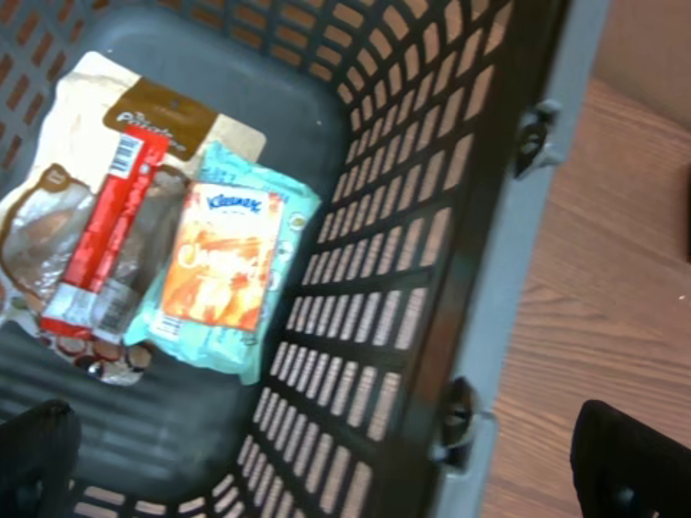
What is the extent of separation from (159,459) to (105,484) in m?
0.04

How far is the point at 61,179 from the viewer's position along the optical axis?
0.34 metres

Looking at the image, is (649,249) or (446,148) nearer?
(446,148)

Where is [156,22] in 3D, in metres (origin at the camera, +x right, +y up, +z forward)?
(-0.157, 0.196, 0.377)

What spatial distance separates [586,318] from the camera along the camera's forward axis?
0.50 m

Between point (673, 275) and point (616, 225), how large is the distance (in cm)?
8.9

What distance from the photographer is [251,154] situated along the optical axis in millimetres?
387

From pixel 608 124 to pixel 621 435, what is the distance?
55.8 cm

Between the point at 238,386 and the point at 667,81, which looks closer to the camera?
the point at 238,386

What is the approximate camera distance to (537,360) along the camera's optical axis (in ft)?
1.57

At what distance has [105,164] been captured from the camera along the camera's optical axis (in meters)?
0.33

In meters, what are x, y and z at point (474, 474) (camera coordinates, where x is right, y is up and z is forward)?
(0.039, -0.065, 0.143)

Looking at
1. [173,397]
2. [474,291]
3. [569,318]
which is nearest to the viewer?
[474,291]

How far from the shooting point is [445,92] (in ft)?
0.83

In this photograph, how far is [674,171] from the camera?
563 mm

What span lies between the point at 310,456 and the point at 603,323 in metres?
0.40

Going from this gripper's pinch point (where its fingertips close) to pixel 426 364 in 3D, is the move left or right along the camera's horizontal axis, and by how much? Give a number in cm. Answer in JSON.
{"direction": "right", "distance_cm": 3.6}

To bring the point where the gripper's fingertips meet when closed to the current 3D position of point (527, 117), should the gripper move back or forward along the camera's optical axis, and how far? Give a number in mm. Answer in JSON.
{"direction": "forward", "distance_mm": 81}

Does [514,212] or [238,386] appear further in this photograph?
[238,386]

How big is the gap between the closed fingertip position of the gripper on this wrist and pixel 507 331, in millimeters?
91

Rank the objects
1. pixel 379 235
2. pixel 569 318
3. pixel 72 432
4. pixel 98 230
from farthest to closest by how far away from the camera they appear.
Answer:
pixel 569 318
pixel 98 230
pixel 379 235
pixel 72 432

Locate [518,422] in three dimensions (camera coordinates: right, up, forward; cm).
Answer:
(16.8, -15.9, 46.4)

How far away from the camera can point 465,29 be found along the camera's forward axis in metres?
0.26

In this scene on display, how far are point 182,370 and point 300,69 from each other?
0.27 meters

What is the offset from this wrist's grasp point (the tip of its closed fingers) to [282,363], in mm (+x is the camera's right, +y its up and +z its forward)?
(-40, -43, 246)

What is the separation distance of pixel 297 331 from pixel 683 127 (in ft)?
1.77

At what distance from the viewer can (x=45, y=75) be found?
1.058 feet
